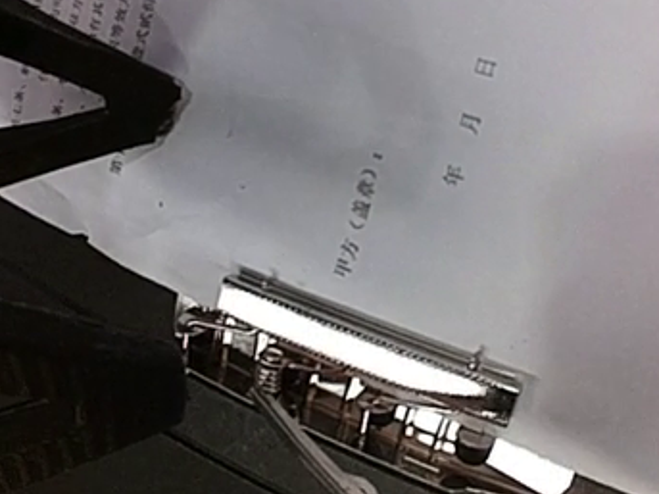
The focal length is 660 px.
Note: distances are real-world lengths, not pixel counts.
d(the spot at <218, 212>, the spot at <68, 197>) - 5.5 cm
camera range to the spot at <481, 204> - 12.1 cm
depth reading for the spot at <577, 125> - 11.1 cm
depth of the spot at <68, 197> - 17.6 cm
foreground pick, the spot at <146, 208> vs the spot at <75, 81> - the spot at <75, 81>
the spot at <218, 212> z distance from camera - 15.0 cm
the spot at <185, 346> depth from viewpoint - 16.0 cm
